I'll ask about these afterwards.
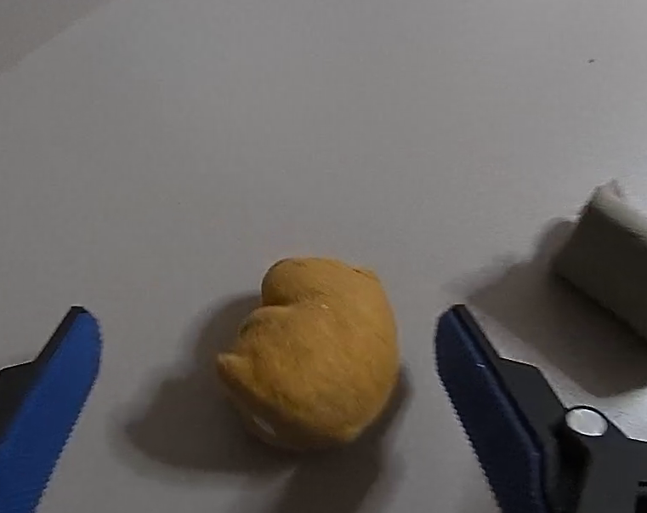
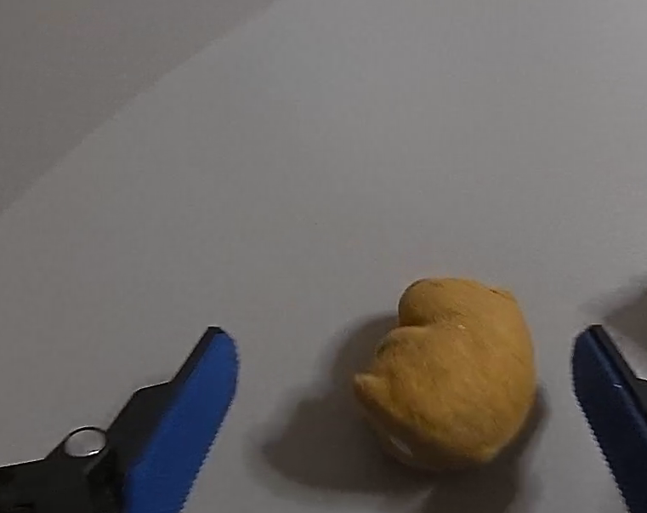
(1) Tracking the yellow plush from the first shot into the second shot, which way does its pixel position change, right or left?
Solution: right
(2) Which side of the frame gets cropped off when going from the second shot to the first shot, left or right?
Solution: left
